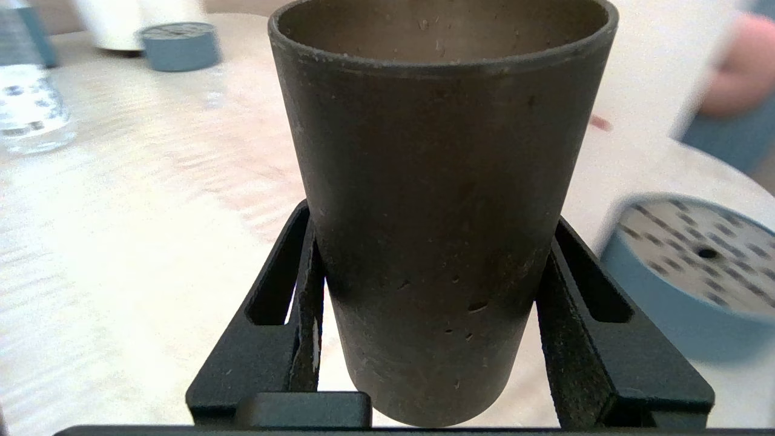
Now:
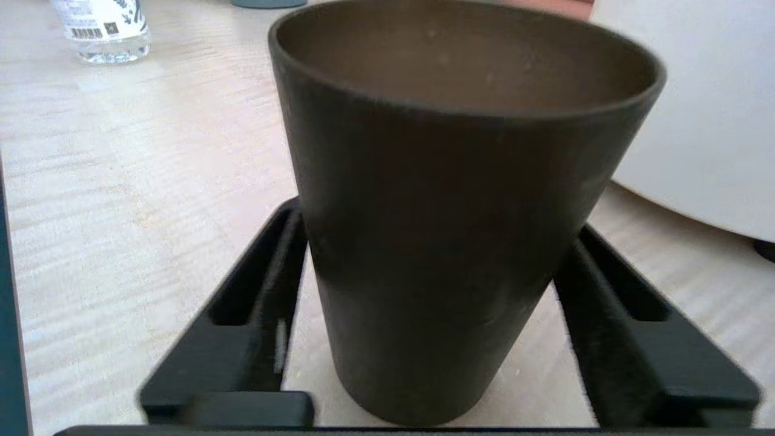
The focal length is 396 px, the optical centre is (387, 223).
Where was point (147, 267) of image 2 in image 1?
[84, 341]
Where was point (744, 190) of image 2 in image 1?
hidden
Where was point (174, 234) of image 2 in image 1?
[104, 312]
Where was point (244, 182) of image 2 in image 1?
[158, 261]
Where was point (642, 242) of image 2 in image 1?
hidden
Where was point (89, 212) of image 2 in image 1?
[35, 302]
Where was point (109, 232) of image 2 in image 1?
[52, 316]
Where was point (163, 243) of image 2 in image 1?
[95, 320]
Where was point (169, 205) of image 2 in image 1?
[99, 288]
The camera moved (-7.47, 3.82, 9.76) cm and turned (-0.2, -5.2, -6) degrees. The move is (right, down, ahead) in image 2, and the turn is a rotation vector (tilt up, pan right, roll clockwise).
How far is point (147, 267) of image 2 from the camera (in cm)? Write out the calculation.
Same point in image 1: (84, 341)
Lens distortion: small
Corrected for the turn = (84, 341) rotated by (0.2, 5.2, 6) degrees = (128, 304)
Parallax in y = 304 - 267 = 37 px
Pixels from centre = 304 - 223 = 81 px
Depth = (focal length * move down - pixels from centre * move ahead) / parallax = (396 * 3.82 - 81 * 9.76) / 37 = (1512.72 - 790.56) / 37 = 722.16 / 37 = 19.5 cm
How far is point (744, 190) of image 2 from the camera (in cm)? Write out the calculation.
Same point in image 1: hidden, so can't triangulate
Estimated depth: about 19.5 cm
